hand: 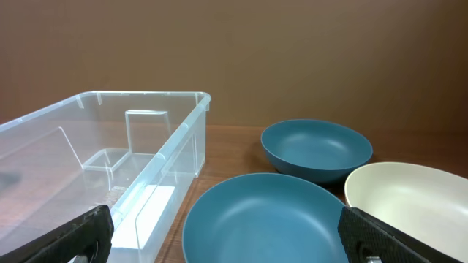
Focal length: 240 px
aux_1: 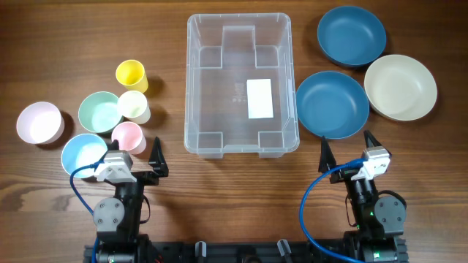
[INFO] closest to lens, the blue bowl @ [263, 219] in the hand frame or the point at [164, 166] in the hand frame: point at [164, 166] in the hand frame
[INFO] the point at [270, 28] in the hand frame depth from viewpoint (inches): 21
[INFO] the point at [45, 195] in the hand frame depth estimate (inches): 15
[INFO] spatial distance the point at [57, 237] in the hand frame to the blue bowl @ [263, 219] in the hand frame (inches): 12
